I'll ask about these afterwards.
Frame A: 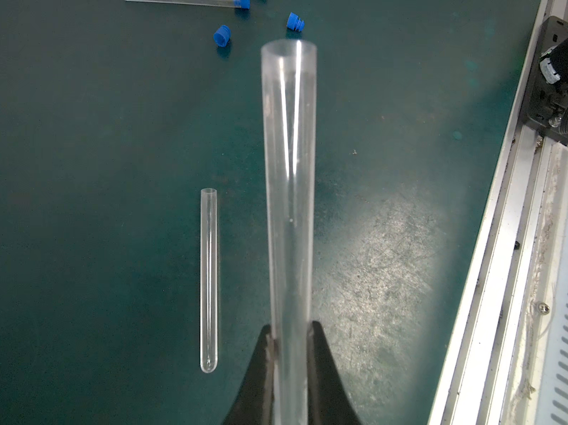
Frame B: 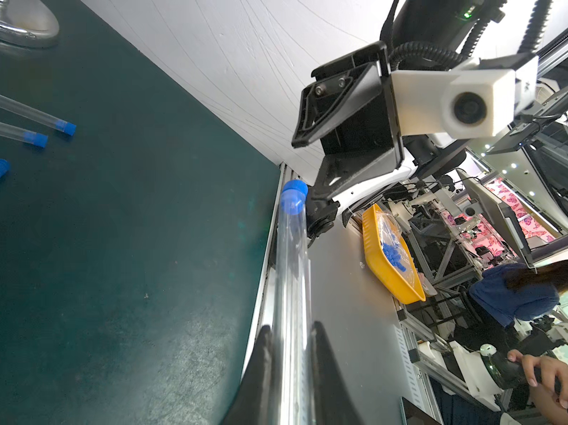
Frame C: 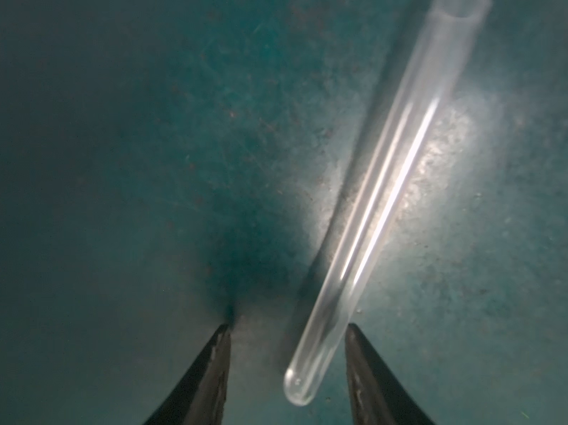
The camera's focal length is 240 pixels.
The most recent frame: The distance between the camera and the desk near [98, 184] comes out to 8.4 cm.
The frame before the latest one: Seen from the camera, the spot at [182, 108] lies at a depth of 58.0 cm.
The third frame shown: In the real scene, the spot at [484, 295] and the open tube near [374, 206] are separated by 7.1 cm, point to point.
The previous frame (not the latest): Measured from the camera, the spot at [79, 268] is 27.8 cm away.
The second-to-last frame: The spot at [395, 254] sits 81.6 cm from the camera.
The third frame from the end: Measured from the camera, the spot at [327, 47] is 30.8 cm away.
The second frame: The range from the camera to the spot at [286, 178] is 75.0 cm.
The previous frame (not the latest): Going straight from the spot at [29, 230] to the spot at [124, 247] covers 9.2 cm.
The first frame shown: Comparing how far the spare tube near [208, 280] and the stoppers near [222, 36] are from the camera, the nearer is the spare tube.
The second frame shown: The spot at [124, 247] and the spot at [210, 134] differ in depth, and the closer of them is the spot at [124, 247].
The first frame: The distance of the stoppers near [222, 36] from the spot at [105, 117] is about 16.0 cm.
